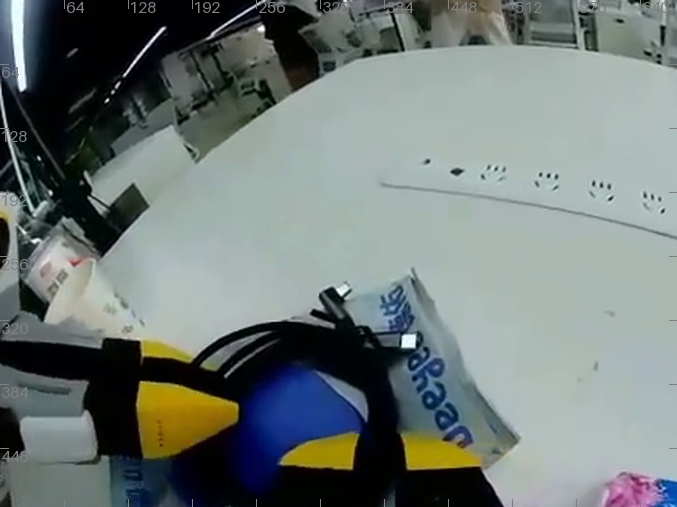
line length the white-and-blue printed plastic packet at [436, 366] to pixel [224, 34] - 5089 millimetres.
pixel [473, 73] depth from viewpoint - 433 millimetres.
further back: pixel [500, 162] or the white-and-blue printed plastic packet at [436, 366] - Pixel [500, 162].
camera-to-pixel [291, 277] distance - 222 millimetres.
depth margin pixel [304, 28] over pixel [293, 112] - 1717 millimetres.
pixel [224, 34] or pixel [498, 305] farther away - Pixel [224, 34].
